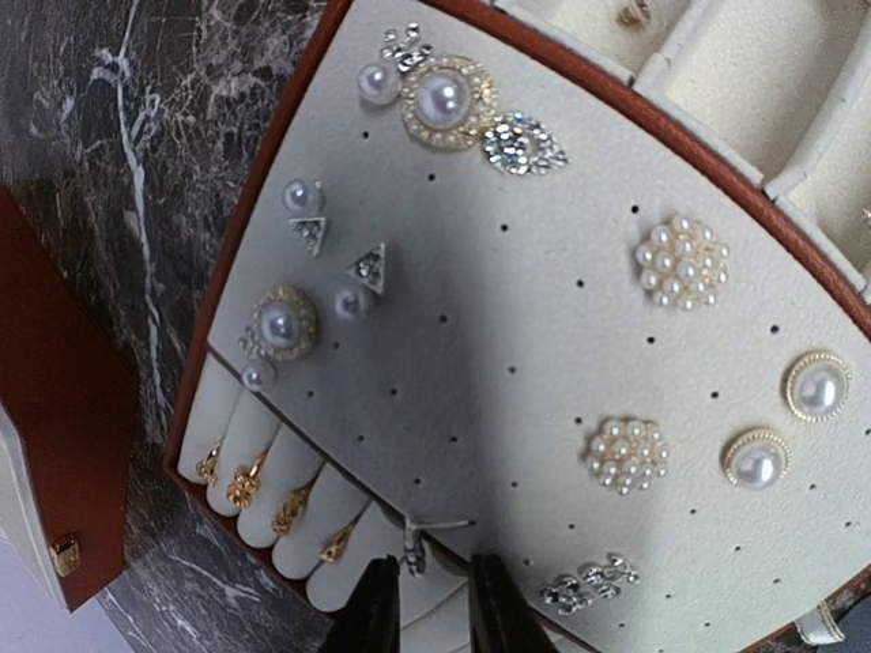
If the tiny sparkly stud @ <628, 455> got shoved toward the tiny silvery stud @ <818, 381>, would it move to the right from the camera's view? Yes.
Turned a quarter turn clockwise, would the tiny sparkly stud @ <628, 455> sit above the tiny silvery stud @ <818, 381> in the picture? Yes.
